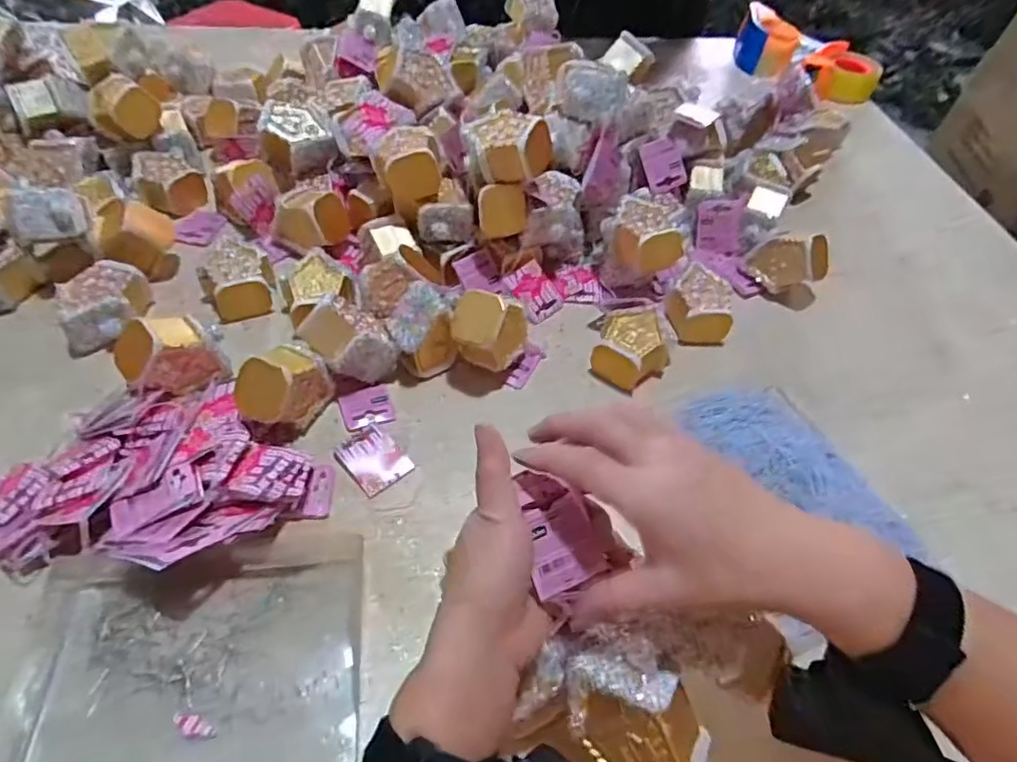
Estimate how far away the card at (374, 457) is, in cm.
51.8
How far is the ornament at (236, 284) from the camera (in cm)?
61.7
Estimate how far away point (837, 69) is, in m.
1.02
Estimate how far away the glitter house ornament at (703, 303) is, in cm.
63.5
